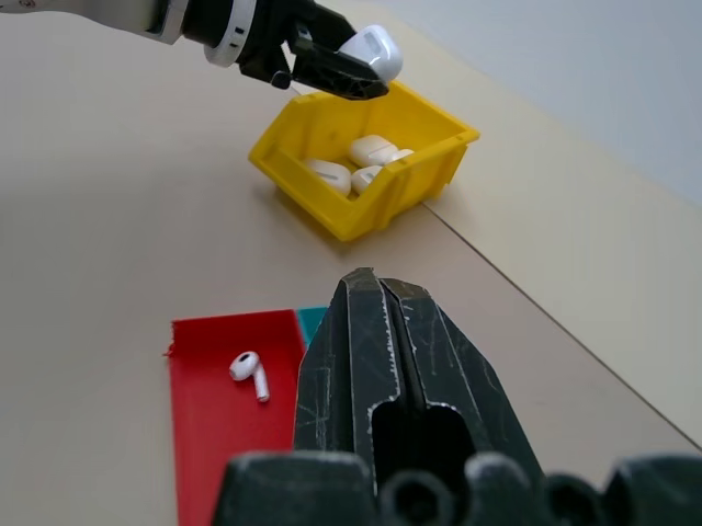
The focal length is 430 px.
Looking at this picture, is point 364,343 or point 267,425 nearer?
point 364,343

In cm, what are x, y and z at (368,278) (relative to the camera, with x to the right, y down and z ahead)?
(0.4, 0.3, 8.2)

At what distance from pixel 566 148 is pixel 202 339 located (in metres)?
0.55

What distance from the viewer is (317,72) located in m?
0.31

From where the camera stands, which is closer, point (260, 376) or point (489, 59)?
point (260, 376)

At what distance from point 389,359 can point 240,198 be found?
1.102 feet

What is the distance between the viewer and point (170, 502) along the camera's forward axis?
0.21 metres

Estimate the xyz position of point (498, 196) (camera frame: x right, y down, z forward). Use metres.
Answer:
(0.167, -0.073, 0.472)

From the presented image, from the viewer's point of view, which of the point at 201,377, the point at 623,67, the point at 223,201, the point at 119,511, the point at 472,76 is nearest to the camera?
the point at 119,511

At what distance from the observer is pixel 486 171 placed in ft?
1.66

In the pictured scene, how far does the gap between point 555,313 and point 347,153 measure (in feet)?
0.82

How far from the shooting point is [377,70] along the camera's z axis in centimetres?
32.7

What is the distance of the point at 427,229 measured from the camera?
405mm

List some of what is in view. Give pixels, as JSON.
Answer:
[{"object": "bin", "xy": [369, 166]}]

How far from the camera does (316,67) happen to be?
11.99 inches

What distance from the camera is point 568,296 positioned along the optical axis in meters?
0.38

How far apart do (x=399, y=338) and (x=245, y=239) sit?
0.29 meters

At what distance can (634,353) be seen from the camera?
0.35 metres
